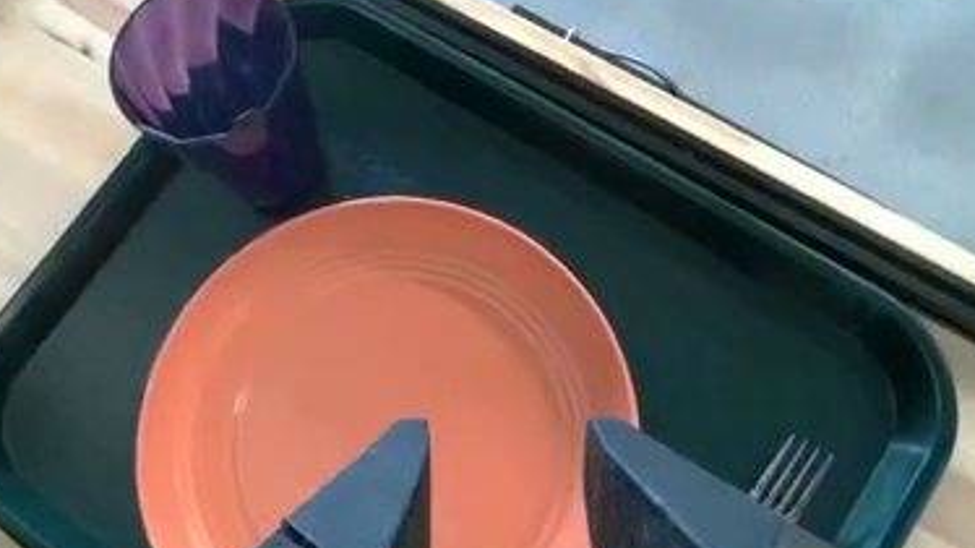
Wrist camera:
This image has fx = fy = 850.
> To drag the cup toward the centre of the photo, which way should it be pulled, left or right?
A) right
B) left
A)
> Which side of the cup do I put my fingers on to slide it farther from the gripper, right or left, in the camera view?
A) right
B) left
A)
